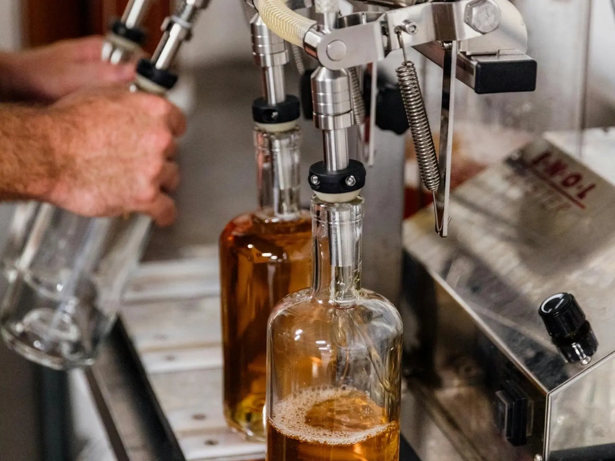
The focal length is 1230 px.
Which object, the bottle filled with amber liquid at (x=261, y=271) or the coiled metal spring at (x=418, y=123), has the longer longest side? the bottle filled with amber liquid
Hey, how wide's the bottle filled with amber liquid at (x=261, y=271)? 7.3 cm
Camera distance of the white rubber seal at (x=338, y=197)? 81.4 cm
Could a parallel gripper set to 7 cm close around the filling nozzle at (x=276, y=126)? yes
Who's farther from the camera here, the coiled metal spring at (x=418, y=123) or the bottle filled with amber liquid at (x=261, y=271)? the bottle filled with amber liquid
